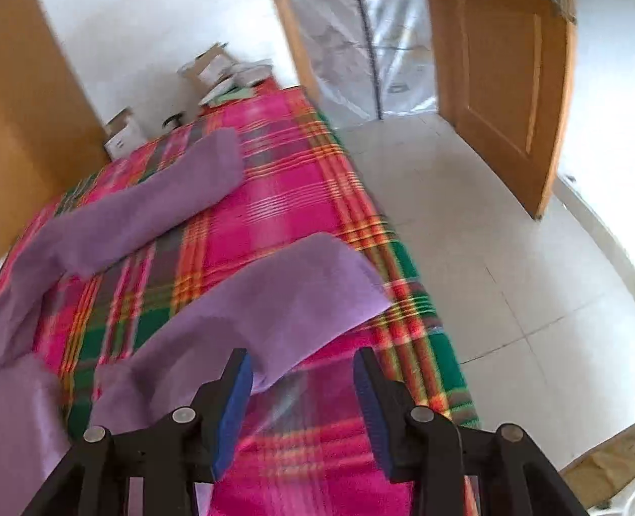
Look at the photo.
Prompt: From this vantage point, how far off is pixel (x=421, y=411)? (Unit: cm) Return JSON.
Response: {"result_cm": 7.5}

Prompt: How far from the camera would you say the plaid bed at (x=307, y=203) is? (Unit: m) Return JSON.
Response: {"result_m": 0.272}

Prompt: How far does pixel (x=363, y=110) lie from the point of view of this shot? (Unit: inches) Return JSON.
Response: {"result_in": 67.6}

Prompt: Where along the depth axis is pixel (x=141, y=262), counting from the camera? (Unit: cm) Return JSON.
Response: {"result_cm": 27.5}

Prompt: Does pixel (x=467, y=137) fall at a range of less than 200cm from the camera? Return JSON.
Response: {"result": true}

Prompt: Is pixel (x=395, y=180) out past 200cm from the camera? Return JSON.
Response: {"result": false}

